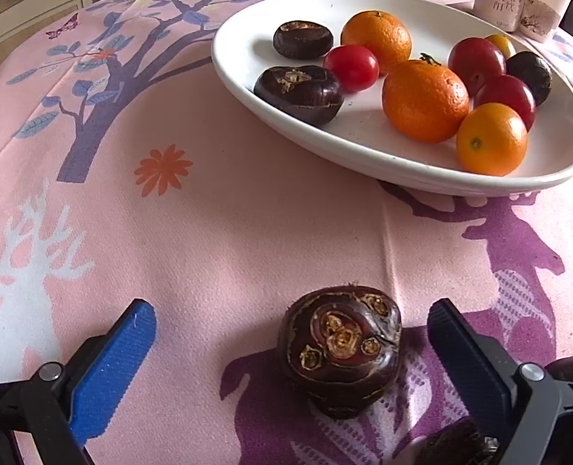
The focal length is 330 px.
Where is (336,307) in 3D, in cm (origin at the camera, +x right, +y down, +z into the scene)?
(1.5, 2.3, 9.8)

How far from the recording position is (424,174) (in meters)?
0.107

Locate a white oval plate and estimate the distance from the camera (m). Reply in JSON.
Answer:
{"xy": [403, 167], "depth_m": 0.108}

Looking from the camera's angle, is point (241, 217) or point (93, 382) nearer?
point (93, 382)

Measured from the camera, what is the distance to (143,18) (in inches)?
11.55

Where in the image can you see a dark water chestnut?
(341, 357)

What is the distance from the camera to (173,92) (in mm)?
200

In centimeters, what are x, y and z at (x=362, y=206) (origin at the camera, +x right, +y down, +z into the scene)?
(3.4, -1.1, 14.5)

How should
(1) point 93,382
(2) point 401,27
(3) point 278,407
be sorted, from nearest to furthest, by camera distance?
(1) point 93,382
(3) point 278,407
(2) point 401,27

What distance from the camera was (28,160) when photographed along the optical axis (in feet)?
0.557

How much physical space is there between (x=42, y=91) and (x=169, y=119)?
16.7cm

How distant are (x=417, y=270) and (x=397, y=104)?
7.7 centimetres

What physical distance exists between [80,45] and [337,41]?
0.291 meters

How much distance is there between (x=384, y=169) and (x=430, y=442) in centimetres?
10.0

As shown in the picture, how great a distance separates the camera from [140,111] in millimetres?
190

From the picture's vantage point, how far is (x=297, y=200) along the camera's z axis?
0.148m

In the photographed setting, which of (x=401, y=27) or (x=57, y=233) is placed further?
(x=401, y=27)

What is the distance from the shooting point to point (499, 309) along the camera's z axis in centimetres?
11.5

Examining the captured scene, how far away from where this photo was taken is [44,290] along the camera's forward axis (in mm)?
123
